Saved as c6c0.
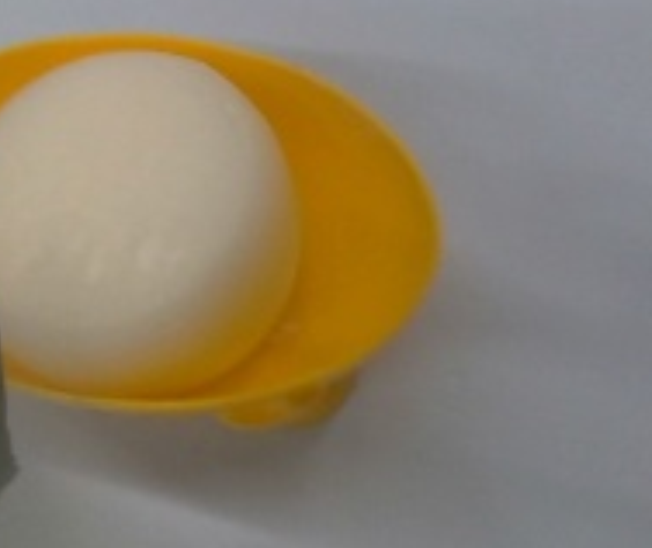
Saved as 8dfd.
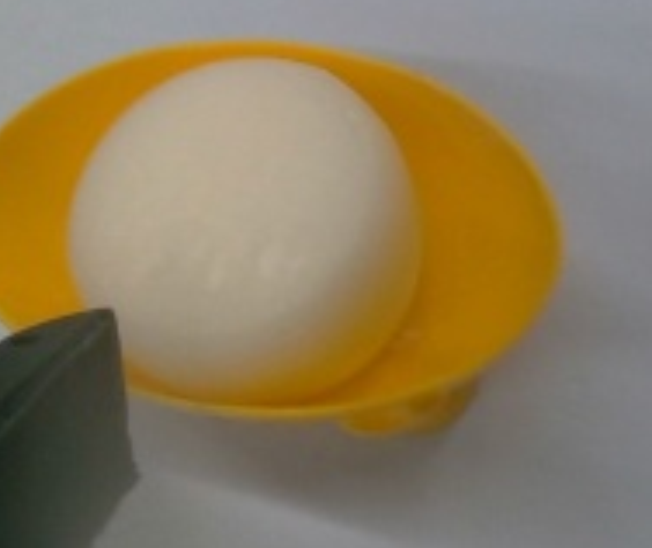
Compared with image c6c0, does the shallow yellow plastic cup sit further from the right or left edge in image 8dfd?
Left
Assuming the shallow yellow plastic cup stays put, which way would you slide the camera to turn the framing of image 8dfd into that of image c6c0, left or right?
Right
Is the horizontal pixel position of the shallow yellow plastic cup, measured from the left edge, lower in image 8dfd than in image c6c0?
No
